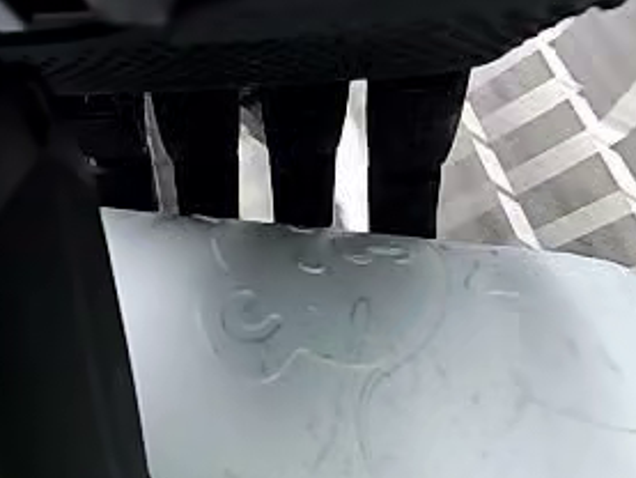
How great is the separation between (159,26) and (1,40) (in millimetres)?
12

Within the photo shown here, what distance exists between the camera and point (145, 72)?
6.7cm

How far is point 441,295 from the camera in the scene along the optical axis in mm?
109

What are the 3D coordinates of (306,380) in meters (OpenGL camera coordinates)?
(-0.002, -0.020, -0.095)

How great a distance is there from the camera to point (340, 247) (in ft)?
0.353

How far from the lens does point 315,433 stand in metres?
0.093

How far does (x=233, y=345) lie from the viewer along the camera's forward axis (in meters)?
0.093

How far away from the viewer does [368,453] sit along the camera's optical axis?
9.4 cm

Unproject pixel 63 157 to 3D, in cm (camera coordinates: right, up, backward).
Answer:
(-2.1, 0.7, -5.5)

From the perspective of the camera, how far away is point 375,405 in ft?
0.320

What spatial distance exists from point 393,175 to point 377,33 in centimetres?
6.7

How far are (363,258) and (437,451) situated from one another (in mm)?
30

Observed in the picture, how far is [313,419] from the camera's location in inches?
3.67

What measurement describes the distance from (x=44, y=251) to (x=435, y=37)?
4.2cm

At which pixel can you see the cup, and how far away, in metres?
(407,440), 0.097 metres
